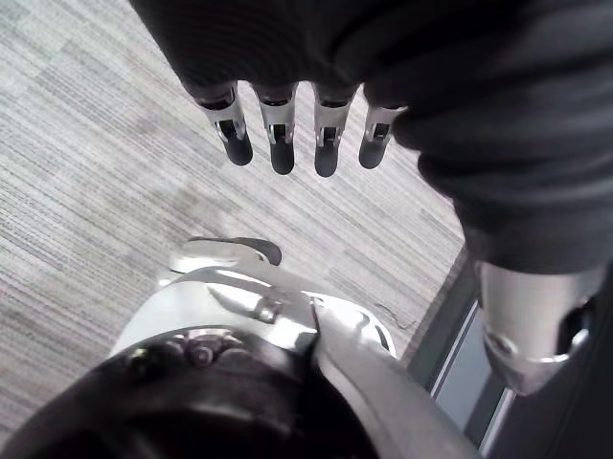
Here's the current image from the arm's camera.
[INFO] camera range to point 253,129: 587 mm
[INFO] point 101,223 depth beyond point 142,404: 433 mm
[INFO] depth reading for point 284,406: 85 mm
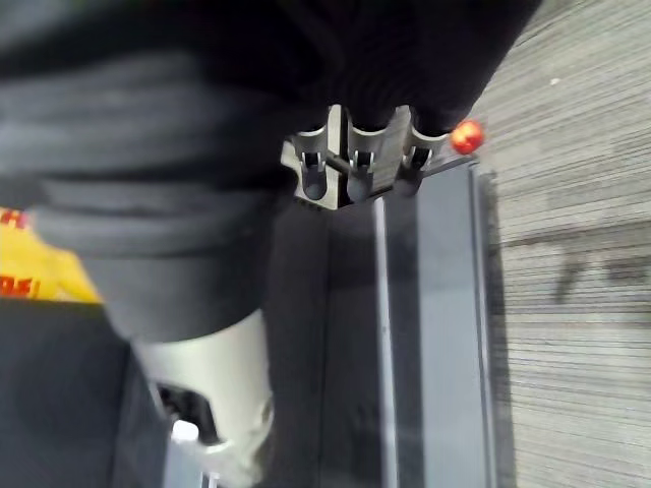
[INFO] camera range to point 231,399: 82 mm
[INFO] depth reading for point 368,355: 542 mm
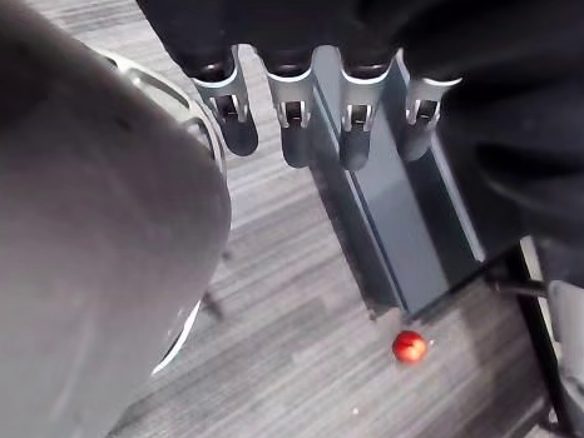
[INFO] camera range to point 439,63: 64 mm
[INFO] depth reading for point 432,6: 58 mm
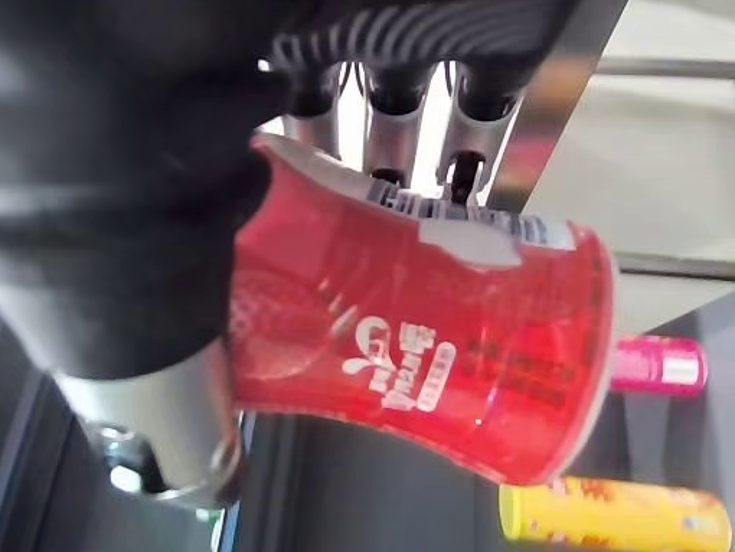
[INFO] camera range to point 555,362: 92 mm
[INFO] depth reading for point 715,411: 522 mm
